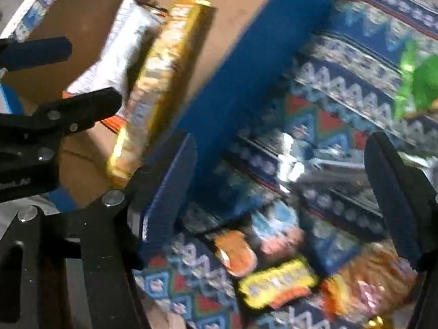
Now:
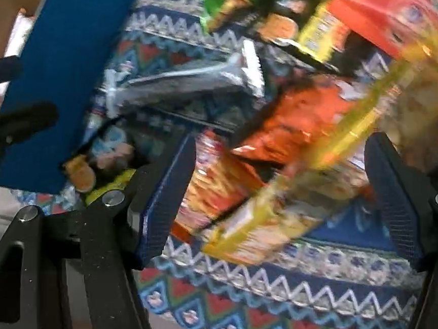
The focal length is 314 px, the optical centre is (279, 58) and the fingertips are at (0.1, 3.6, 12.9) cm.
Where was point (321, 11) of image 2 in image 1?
out of view
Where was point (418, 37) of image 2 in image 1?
out of view
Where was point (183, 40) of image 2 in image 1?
[370, 119]
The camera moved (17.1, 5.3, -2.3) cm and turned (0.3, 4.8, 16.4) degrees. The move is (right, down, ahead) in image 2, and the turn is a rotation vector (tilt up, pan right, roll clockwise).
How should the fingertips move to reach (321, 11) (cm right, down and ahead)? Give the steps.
Same point in image 1: out of view, so can't triangulate
Depth ≈ 26.6 cm
Right of the camera = (x - centre x) · depth / focal length = (321 - 279) · 26.6 / 314 = 3.6 cm
Down from the camera = (y - centre y) · depth / focal length = (11 - 58) · 26.6 / 314 = -4.0 cm
From the fingertips = (right, down, depth) - fingertips = (3.6, -4.0, 26.6) - (0.1, 3.6, 12.9) = (3.5, -7.6, 13.7) cm
If I closed now, would that point be between the fingertips? no
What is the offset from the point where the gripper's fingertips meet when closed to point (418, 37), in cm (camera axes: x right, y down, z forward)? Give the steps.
Same point in image 1: out of view, so can't triangulate
Depth ≈ 22.2 cm
Right of the camera ≈ 10.6 cm
Down from the camera ≈ -1.6 cm
From the fingertips = (right, down, depth) - fingertips = (10.6, -1.6, 22.2) - (0.1, 3.6, 12.9) = (10.5, -5.2, 9.3) cm
If I closed now, would that point be between the fingertips? no
